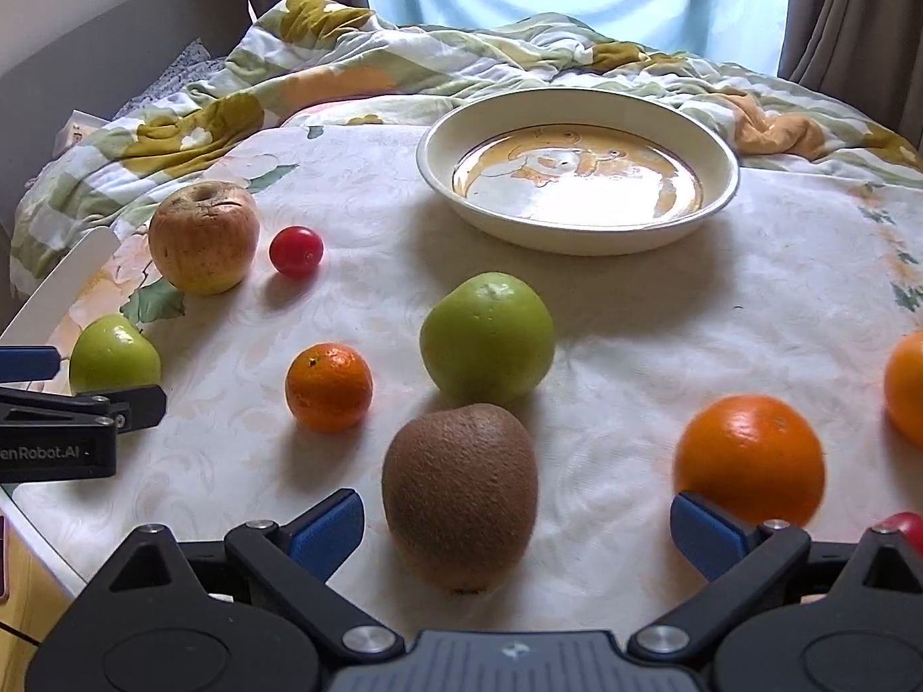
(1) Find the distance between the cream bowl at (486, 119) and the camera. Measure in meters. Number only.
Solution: 0.322
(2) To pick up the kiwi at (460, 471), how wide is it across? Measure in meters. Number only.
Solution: 0.048
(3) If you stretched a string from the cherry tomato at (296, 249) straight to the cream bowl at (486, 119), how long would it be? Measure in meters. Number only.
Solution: 0.169
